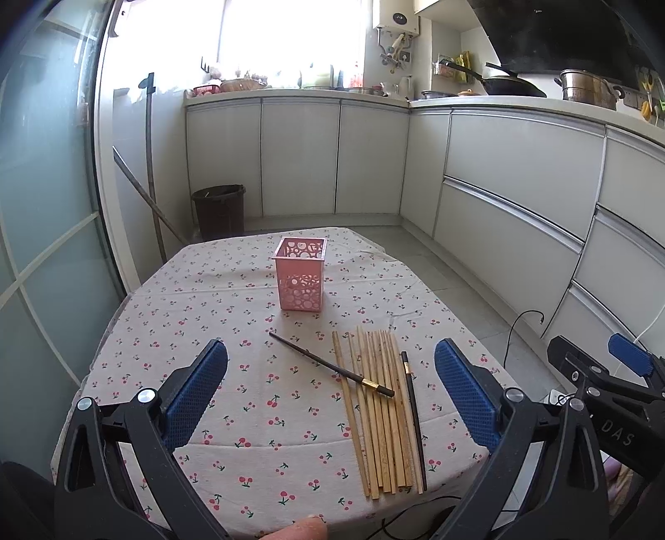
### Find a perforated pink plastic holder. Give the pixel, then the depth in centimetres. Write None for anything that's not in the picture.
<300, 274>, 38.6cm

